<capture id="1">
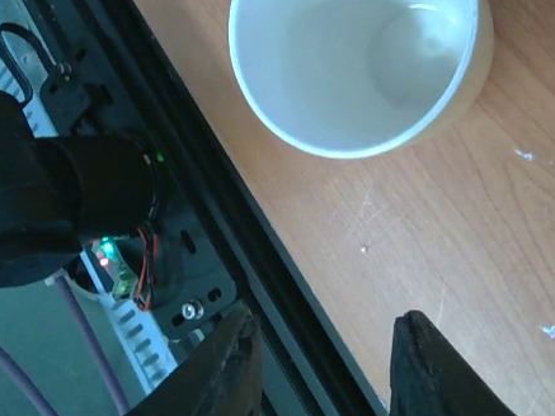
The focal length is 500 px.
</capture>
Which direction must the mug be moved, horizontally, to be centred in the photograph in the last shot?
Left
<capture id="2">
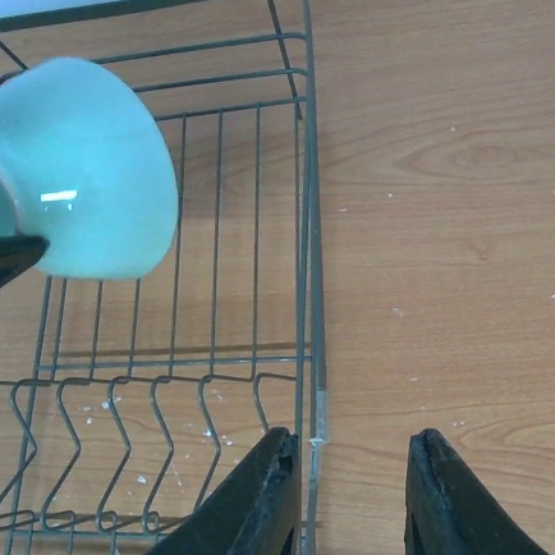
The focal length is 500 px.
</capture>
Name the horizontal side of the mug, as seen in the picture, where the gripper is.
Right
